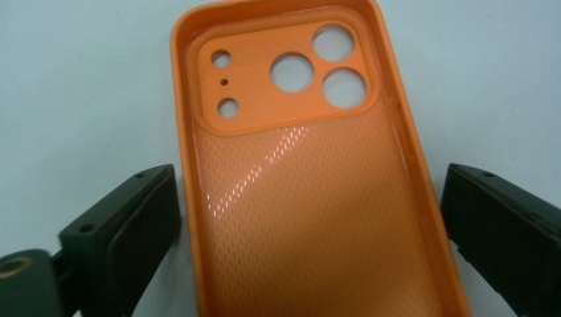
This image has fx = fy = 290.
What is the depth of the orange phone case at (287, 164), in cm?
9.1
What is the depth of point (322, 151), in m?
0.101
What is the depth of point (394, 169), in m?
0.100
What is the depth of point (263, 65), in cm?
10.8
